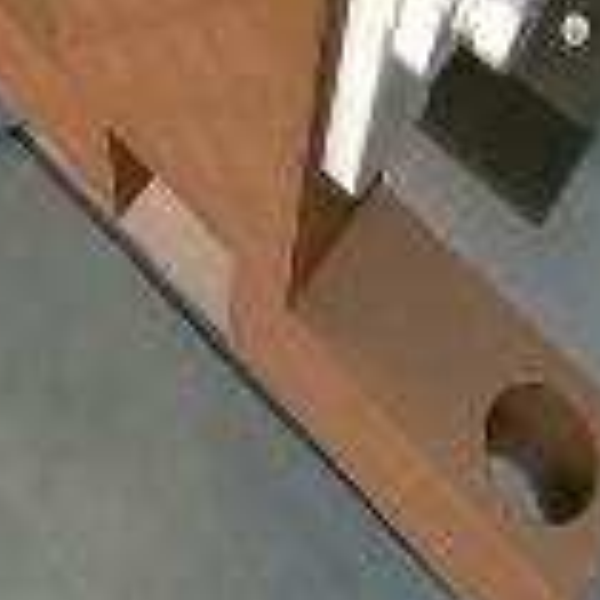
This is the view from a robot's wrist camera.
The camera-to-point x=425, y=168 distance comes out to 0.428 metres.
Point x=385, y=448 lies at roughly 0.198 metres from the camera.
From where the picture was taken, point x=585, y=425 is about 0.197 metres away.
